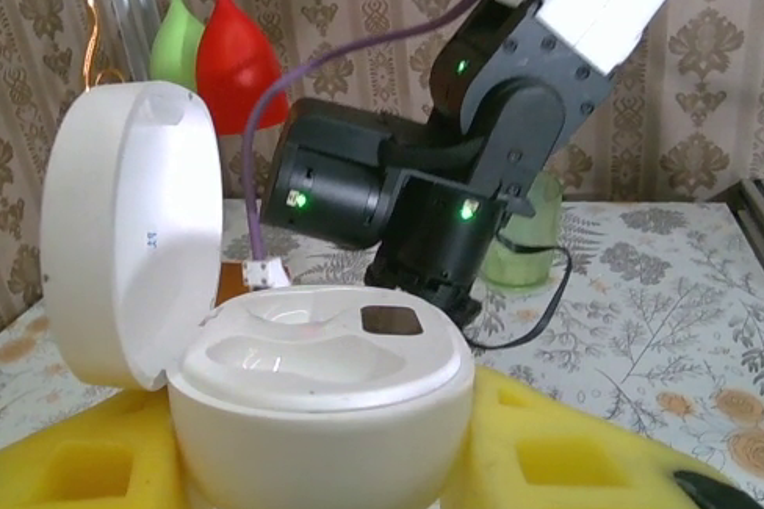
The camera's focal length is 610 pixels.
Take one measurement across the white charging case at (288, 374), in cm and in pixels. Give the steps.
Actual size ≈ 5.8 cm
Edges: (49, 164), (432, 501)
Apparent size = √((432 − 49)² + (501 − 164)²) = 510 px
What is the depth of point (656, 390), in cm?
42.3
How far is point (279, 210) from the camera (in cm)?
30.3
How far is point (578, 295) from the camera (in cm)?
53.5
